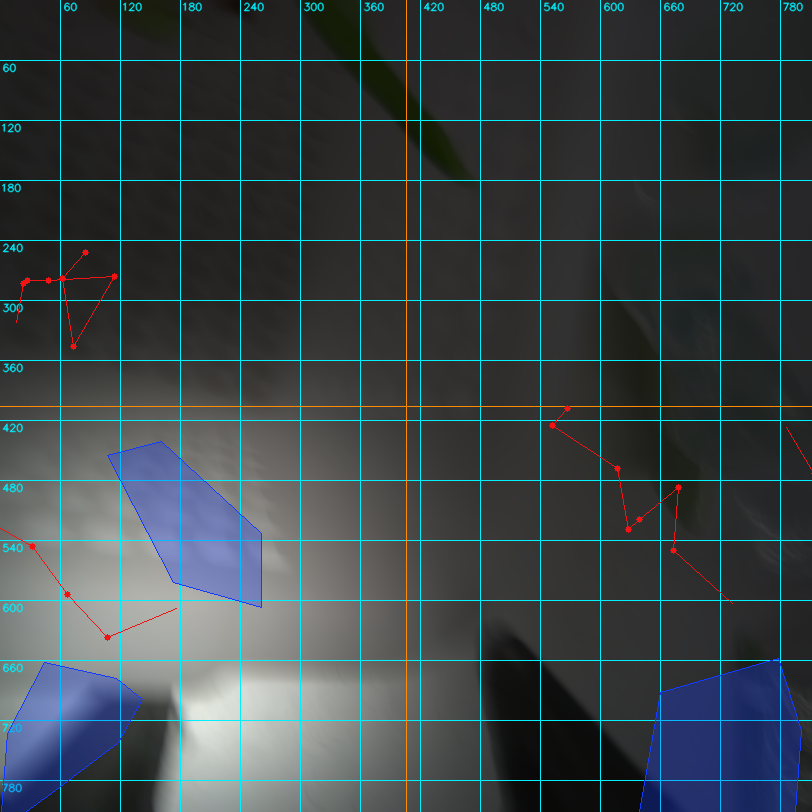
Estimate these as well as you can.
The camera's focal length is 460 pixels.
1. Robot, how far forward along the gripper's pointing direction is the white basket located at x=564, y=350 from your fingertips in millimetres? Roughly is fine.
33
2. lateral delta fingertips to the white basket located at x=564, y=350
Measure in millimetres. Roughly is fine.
50 right
